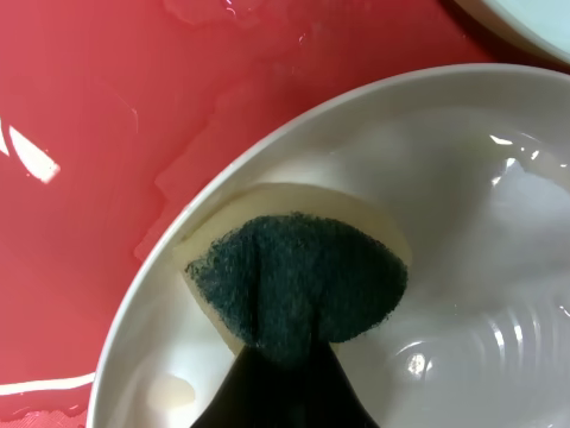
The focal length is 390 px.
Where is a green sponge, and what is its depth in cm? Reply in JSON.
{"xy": [301, 281], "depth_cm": 7.6}
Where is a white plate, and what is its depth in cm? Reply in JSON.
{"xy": [521, 339], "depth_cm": 12.4}
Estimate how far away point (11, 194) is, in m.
0.088
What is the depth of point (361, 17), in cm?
9.5
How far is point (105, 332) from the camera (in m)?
0.100
